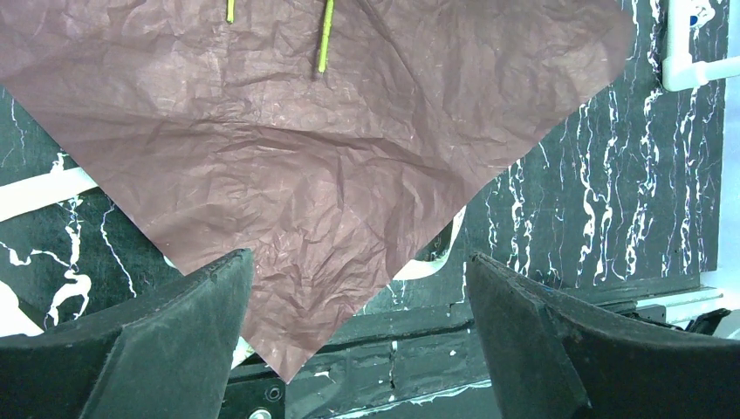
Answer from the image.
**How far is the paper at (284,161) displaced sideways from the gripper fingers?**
left 64 millimetres

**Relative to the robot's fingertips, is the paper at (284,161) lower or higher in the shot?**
higher

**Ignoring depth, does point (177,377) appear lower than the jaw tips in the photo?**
yes

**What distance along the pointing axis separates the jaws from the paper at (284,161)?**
around 154 millimetres

